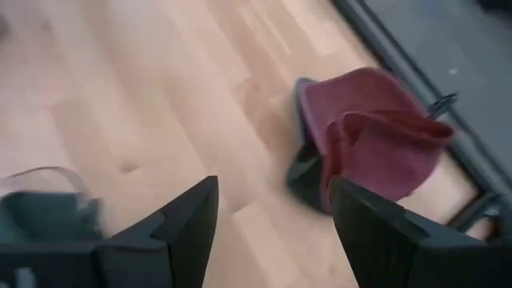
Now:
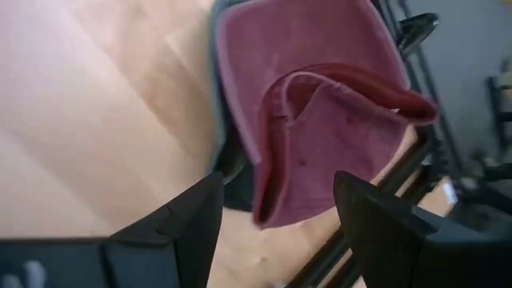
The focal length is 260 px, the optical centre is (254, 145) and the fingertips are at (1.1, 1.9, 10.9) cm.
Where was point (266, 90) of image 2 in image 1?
[328, 124]
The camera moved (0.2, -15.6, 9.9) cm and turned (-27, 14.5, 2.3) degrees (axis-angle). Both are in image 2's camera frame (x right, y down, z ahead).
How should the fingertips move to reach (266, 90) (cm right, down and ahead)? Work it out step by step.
In image 1: (328, 124)
Lens distortion: small
Without the rotation = (328, 124) rotated by (27, -14.5, -2.3) degrees = (262, -14)
Shift in y = -14 - 90 = -104 px
Pixels from centre = -14 - 145 = -159 px
Depth = (focal length * move down - pixels from centre * move ahead) / shift = (260 * (-15.6) - (-159) * 9.9) / (-104) = (-4056 - (-1574.1)) / (-104) = -2481.9 / (-104) = 23.9 cm
Right of the camera = (x - centre x) * depth / focal length = (266 - 254) * 23.9 / 260 = 1.1 cm
Down from the camera = (y - centre y) * depth / focal length = (90 - 145) * 23.9 / 260 = -5.1 cm
From the fingertips = (right, down, depth) - fingertips = (1.1, -5.1, 23.9) - (1.1, 1.9, 10.9) = (0.0, -7.0, 13.0) cm
Between the fingers? no
